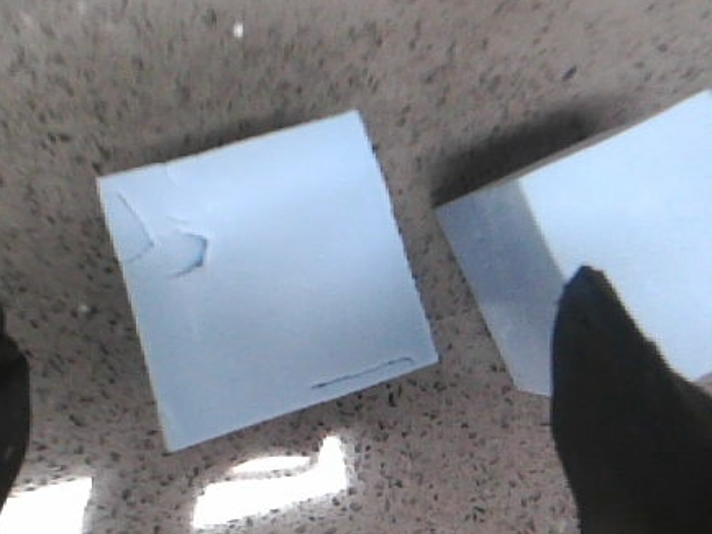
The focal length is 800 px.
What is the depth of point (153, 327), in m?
0.167
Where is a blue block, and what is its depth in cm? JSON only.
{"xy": [261, 252], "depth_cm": 17.4}
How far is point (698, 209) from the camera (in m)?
0.194
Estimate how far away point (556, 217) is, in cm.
18.8
